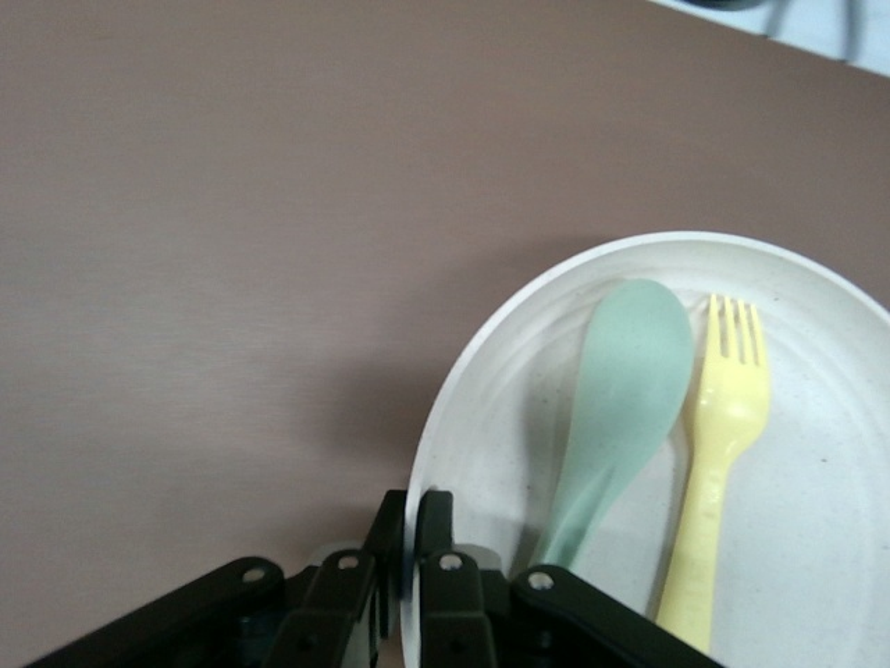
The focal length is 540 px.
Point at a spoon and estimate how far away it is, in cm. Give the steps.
Position in the image: (634, 372)
Edge pixels: (598, 523), (655, 281)
Size in the image = sqrt((655 - 598)**2 + (523 - 281)**2) = 249 px
Physical size ~ 8.4 cm
Distance from the camera = focal length * physical size / size in the image = 540 * 8.4 / 249 = 18.2 cm
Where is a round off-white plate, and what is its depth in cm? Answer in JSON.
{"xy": [801, 599], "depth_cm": 17.9}
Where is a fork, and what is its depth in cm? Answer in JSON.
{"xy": [730, 407], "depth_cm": 18.4}
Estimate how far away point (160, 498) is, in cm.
17.8
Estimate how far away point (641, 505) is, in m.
0.19
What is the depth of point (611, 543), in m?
0.18
